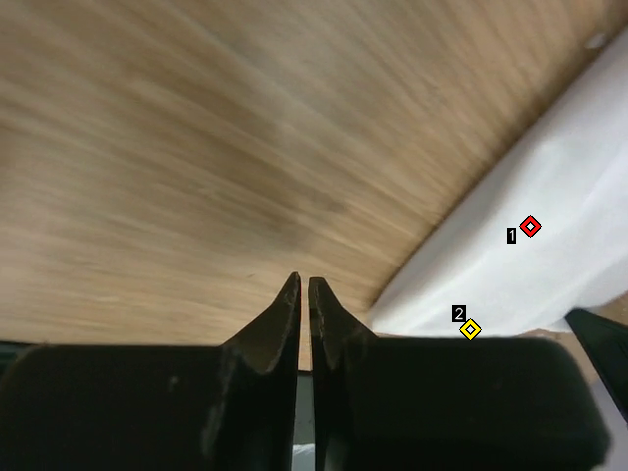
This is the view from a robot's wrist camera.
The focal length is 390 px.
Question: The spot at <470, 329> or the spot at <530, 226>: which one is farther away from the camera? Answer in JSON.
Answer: {"answer": "spot at <470, 329>"}

